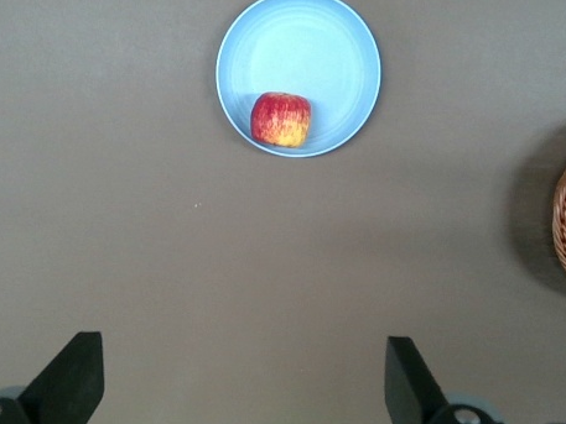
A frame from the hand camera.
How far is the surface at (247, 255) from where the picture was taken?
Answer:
around 65.4 cm
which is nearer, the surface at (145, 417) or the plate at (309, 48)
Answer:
the plate at (309, 48)
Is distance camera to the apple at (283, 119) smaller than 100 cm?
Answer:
yes
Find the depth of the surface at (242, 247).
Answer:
around 65.2 cm
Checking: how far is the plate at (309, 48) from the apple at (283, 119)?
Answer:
around 10.8 cm
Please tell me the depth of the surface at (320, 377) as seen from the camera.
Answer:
around 69.7 cm
